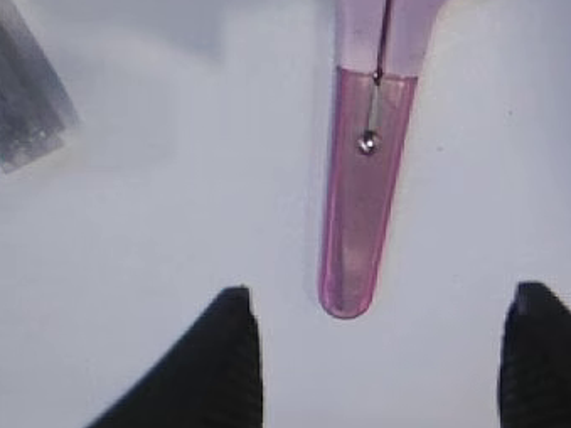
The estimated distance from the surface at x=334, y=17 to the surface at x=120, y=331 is ten centimetres.
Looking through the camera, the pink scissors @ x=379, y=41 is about eighteen centimetres away.
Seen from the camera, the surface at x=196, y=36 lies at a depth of nineteen centimetres.
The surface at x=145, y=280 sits twenty-two centimetres from the camera.
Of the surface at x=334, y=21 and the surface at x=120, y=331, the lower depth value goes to the surface at x=334, y=21.
